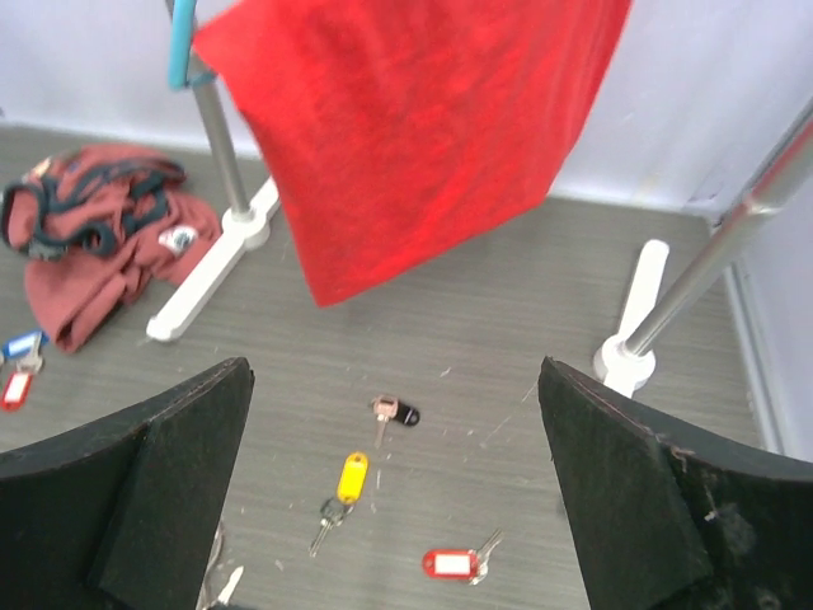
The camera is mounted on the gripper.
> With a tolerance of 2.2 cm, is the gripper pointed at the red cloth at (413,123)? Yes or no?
No.
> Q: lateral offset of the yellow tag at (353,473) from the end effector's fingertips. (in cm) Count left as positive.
4.2
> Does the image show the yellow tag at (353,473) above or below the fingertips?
Below.
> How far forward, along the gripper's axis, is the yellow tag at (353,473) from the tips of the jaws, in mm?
106
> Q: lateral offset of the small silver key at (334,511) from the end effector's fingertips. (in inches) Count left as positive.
2.3
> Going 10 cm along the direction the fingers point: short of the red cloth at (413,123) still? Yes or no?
Yes.
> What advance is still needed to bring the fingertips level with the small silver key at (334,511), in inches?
2.8
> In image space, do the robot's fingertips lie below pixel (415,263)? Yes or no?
Yes.
